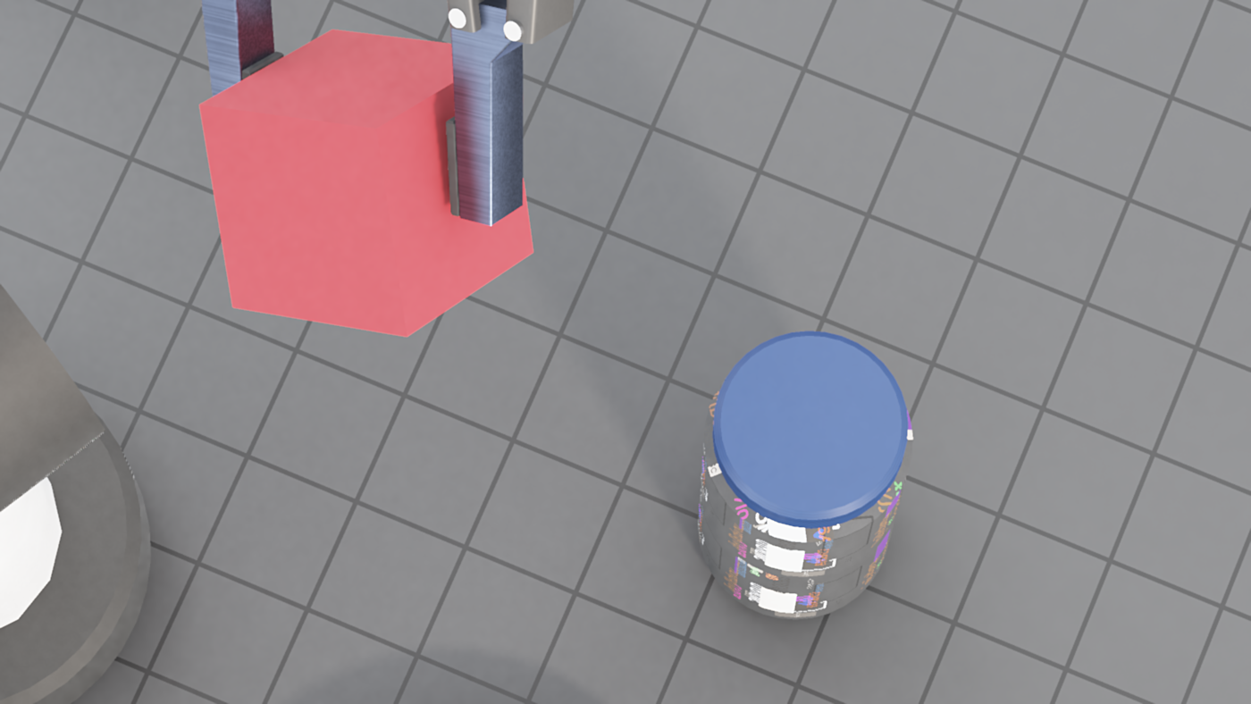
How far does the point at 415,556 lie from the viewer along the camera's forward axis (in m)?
1.34

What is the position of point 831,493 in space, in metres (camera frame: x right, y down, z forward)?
(0.058, 0.040, 1.204)

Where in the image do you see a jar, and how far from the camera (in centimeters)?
(802, 473), 120.6 centimeters

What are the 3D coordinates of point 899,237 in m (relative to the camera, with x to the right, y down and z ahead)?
(0.088, -0.037, 1.367)

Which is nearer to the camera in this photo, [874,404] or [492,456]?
[874,404]

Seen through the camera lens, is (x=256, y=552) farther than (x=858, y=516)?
Yes

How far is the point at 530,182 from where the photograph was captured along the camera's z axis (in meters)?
1.37

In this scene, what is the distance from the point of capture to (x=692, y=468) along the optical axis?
134.7cm

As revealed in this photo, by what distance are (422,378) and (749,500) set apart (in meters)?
0.18

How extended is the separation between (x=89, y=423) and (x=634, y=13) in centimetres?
30.5

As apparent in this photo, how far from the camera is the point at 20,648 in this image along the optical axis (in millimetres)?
1296

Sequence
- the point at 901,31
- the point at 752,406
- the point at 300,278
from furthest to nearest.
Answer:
the point at 901,31, the point at 752,406, the point at 300,278

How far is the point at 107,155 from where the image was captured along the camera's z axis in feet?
4.51

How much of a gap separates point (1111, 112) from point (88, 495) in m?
0.35

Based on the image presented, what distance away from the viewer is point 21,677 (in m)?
1.29

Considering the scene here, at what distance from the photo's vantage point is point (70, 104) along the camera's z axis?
1378mm

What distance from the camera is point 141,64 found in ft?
4.53

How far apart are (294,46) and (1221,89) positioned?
0.30 meters
